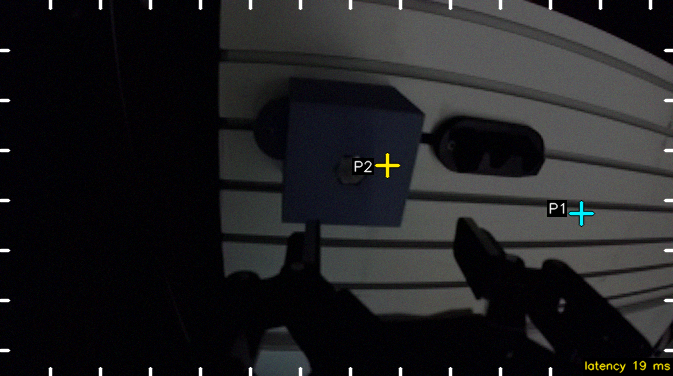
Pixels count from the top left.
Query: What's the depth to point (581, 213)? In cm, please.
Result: 34.1 cm
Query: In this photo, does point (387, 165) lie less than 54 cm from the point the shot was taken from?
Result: yes
